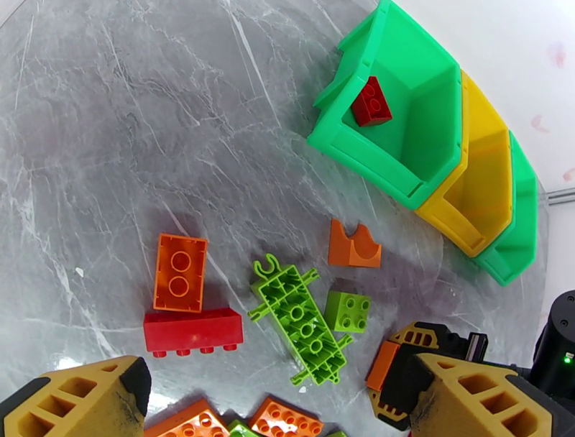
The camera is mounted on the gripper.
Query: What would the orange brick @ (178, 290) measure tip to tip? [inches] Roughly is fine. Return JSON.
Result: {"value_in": 2}
